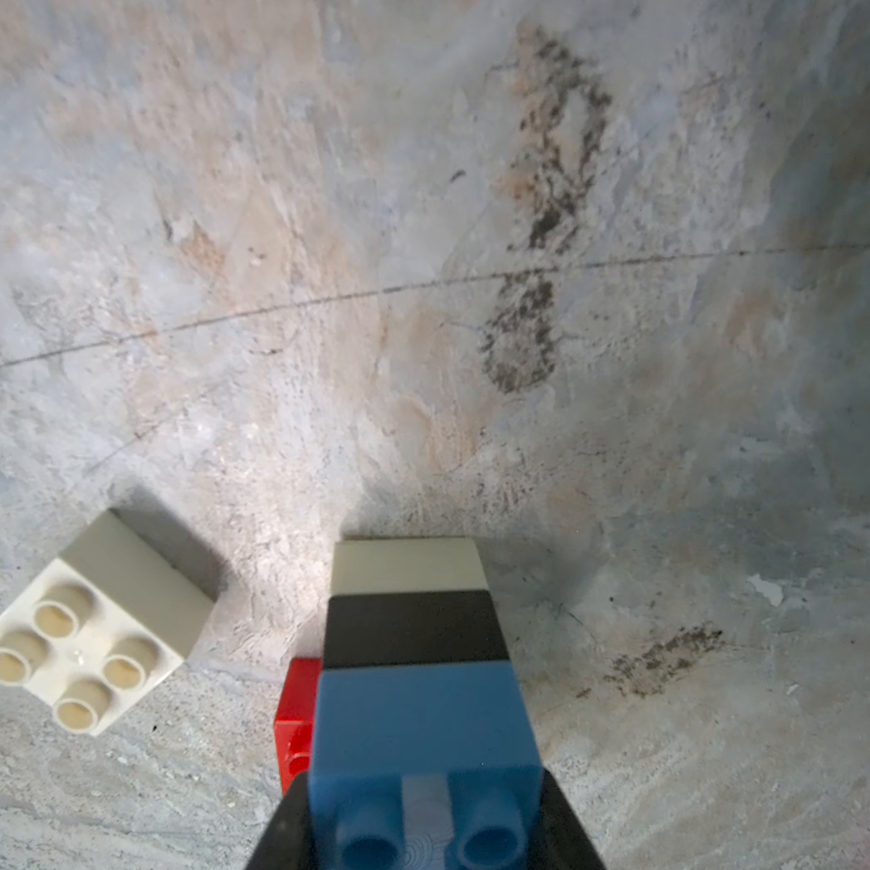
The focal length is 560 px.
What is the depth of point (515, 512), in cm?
12.7
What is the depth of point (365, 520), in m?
0.126
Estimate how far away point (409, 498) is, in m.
0.125
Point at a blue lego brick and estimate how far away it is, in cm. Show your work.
Position in the image: (424, 755)
Endpoints: (313, 823), (533, 823)
Size in the image = 533 − 313 = 220 px
Physical size ≈ 3.1 cm
Distance from the camera = focal length × physical size / size in the image = 560 × 3.1 / 220 = 7.9 cm
